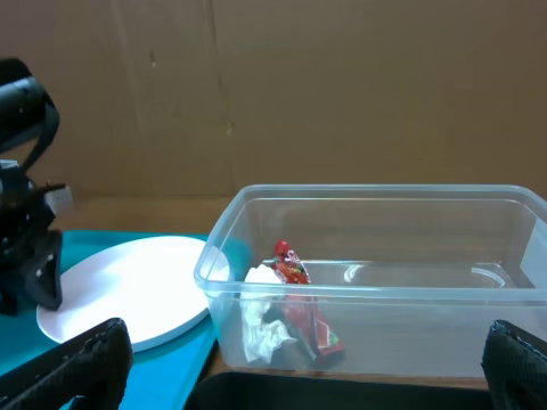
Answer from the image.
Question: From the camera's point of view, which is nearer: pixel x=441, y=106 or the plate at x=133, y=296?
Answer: plate at x=133, y=296

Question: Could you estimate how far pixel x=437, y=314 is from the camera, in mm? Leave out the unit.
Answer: 250

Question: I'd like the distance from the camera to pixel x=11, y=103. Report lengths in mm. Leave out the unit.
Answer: 299

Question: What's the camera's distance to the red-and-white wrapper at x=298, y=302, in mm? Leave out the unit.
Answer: 261

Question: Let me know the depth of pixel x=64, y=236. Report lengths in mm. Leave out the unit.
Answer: 531

